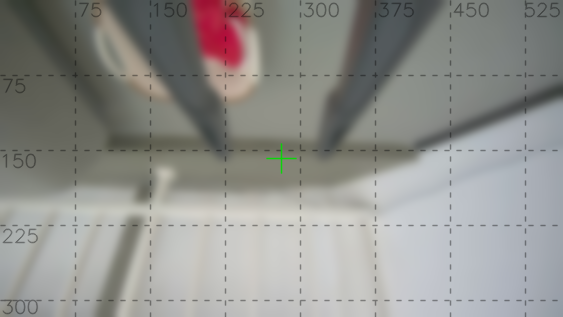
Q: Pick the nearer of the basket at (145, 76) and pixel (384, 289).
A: The nearer to the camera, of the basket at (145, 76) and pixel (384, 289), is the basket at (145, 76).
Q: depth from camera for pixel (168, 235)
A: The range from the camera to pixel (168, 235) is 83.2 cm.
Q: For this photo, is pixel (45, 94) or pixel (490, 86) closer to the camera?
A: In the comparison between pixel (45, 94) and pixel (490, 86), the closer to the camera is pixel (45, 94).
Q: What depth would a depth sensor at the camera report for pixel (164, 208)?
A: Measured from the camera, pixel (164, 208) is 80.1 cm away.
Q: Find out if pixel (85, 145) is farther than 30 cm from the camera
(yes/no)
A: yes
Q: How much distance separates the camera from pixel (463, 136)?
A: Measured from the camera, pixel (463, 136) is 76.4 cm away.
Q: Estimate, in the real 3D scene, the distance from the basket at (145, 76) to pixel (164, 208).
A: Pixel (164, 208) lies at a distance from the basket at (145, 76) of about 50.0 cm.
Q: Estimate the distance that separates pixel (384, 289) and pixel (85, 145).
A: A string stretched from pixel (384, 289) to pixel (85, 145) would measure 99.9 cm.
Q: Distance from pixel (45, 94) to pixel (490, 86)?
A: Straight-line distance, pixel (490, 86) to pixel (45, 94): 118.4 cm.
